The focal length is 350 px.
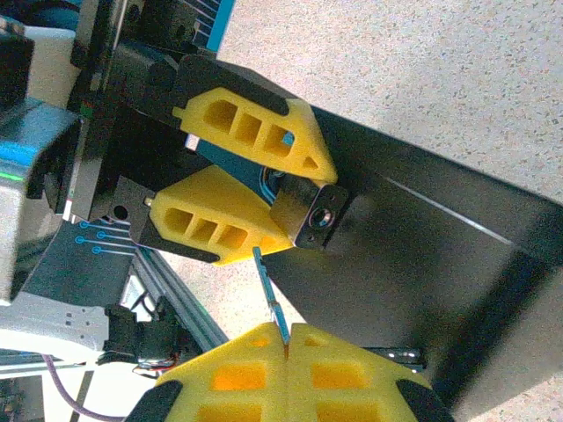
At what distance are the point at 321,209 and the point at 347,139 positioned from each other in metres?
0.032

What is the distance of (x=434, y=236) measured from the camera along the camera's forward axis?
113mm

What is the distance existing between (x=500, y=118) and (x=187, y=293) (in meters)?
0.516

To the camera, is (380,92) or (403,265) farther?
(380,92)

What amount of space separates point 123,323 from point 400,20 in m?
0.532

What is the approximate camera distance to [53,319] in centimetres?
41.1

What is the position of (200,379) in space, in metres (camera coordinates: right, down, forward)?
(-0.015, 0.031, 0.064)

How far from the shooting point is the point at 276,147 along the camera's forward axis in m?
0.132

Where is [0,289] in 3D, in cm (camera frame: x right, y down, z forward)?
(-6.8, 1.8, 8.2)

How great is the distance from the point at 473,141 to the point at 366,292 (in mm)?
212

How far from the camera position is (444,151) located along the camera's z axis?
0.300 metres

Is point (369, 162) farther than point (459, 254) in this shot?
Yes

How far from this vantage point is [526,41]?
26.8 centimetres

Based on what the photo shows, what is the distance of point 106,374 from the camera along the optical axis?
2.700ft

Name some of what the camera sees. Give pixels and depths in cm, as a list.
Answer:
- padlock (312, 215): 13.9 cm
- key (271, 294): 9.9 cm

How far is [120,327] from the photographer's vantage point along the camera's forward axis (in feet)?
1.629

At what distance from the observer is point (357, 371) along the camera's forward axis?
0.229 ft

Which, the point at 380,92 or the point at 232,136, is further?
the point at 380,92
